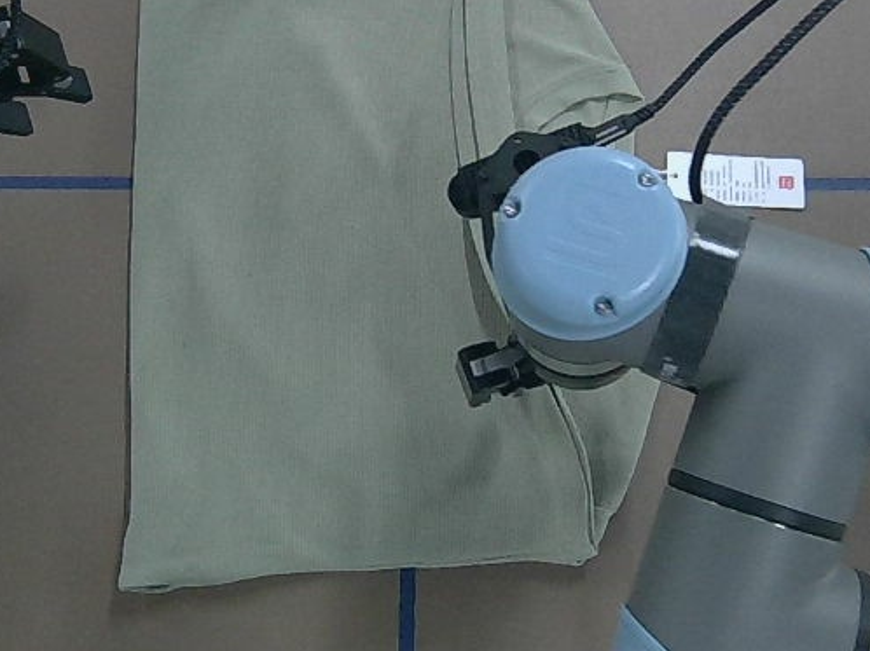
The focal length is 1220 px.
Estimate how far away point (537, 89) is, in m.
0.93
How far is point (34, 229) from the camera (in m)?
0.89
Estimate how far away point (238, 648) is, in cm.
78.4
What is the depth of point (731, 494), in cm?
48.5
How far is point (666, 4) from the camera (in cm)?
94.7
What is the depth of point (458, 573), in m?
0.80
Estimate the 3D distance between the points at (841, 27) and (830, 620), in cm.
60.6
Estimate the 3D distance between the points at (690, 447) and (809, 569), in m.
0.07
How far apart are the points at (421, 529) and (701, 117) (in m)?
0.38
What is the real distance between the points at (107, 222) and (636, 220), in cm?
52.2
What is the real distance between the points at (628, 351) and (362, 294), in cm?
37.2
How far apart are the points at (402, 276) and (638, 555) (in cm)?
25.1
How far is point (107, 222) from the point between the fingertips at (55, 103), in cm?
12.8
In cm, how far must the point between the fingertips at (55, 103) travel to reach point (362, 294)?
23.8
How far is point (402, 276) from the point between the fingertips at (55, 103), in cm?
25.7
